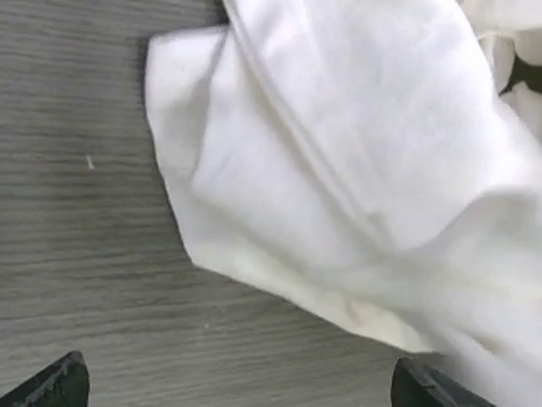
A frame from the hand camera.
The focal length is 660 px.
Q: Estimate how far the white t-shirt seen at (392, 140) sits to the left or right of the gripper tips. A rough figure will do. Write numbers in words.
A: forty-five millimetres right
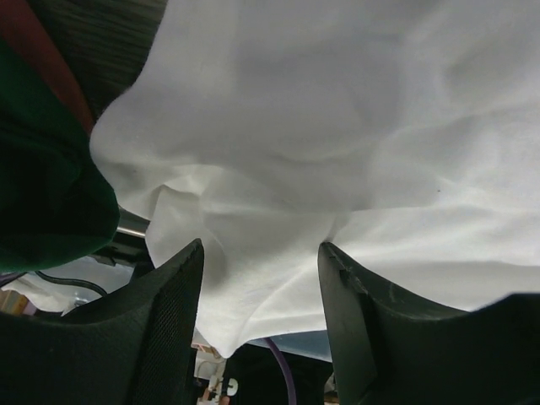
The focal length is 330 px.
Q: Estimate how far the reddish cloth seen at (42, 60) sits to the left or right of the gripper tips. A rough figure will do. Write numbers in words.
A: seventy-five millimetres left
